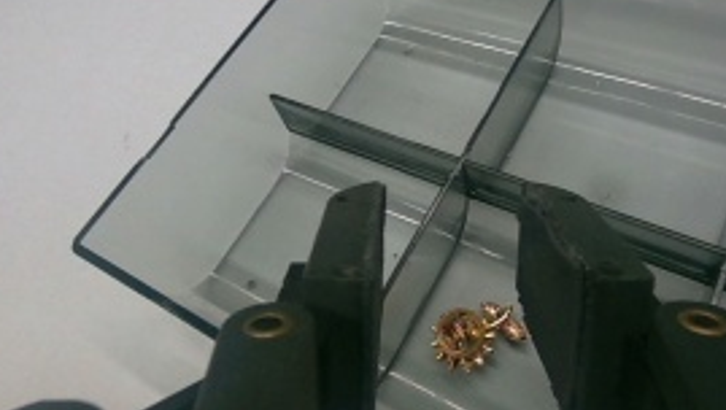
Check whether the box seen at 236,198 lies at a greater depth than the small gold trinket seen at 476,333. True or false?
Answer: True.
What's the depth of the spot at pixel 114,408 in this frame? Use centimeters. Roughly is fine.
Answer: 16 cm.
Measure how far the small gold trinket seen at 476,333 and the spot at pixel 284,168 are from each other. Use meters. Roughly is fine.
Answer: 0.08 m.
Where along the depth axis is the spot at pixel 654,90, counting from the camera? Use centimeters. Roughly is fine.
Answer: 16 cm.
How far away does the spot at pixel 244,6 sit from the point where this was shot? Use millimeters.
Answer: 230 mm.
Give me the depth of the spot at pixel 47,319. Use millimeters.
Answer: 181 mm.
